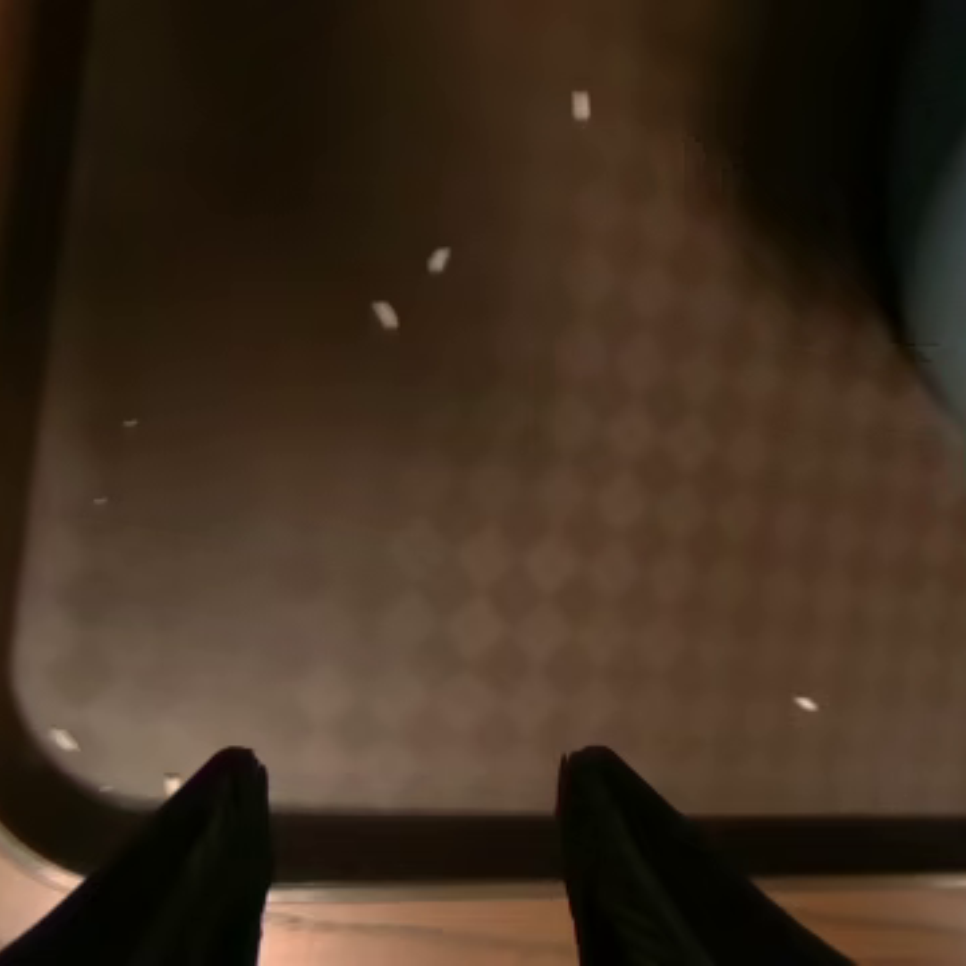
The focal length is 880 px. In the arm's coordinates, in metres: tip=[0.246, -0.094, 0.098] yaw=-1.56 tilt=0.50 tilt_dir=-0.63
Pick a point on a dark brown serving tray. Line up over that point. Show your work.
Dark brown serving tray: at (588, 511)
Spot straight below the gripper: (256, 605)
Gap right in the image ~ 0.082 m
Gap up in the image ~ 0.019 m
Image right, in the arm's axes = (cos(yaw), sin(yaw)) = (cos(-1.56), sin(-1.56)) = (0.011, -1.000)
Image up, in the arm's axes = (-sin(yaw), cos(yaw)) = (1.000, 0.011)
Move = gap right * image right + gap up * image up = 0.082 * (0.011, -1.000) + 0.019 * (1.000, 0.011) = (0.020, -0.082) m
New position = tip + move = (0.246, -0.094) + (0.020, -0.082) = (0.266, -0.176) m
Distance to move = sqrt(0.020**2 + (-0.082)**2) = 0.084 m
Lined up to begin with (within 0.02 m)? 0.084 >= 0.02, so no
